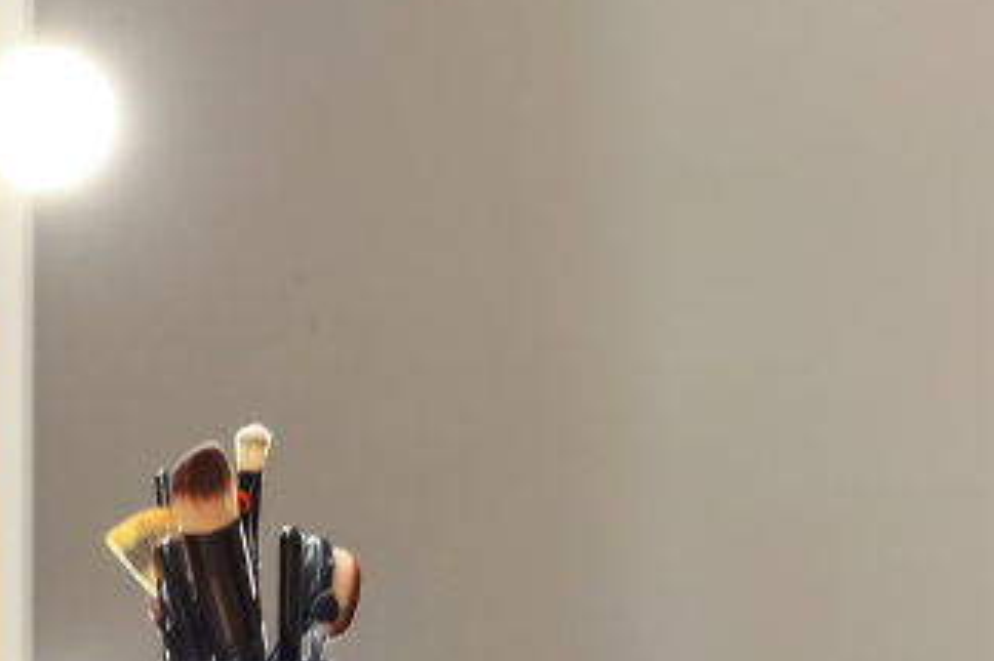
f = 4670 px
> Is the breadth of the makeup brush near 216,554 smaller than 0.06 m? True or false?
true
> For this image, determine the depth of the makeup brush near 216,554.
Roughly 1.89 m from the viewpoint.
